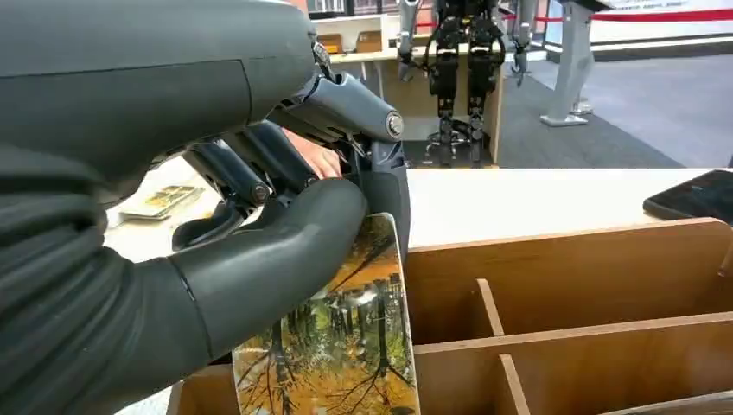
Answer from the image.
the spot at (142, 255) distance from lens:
334 millimetres
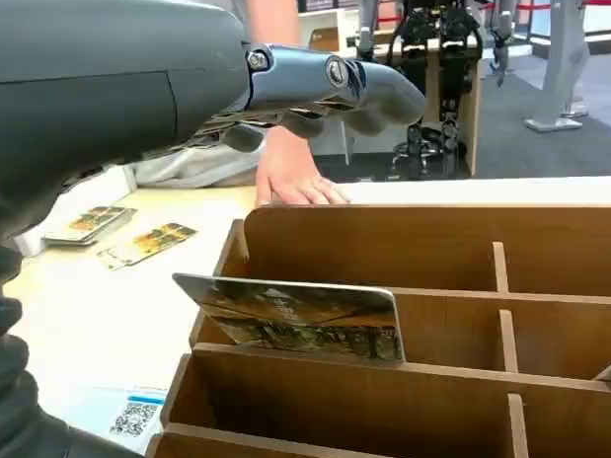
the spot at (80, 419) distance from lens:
184 millimetres
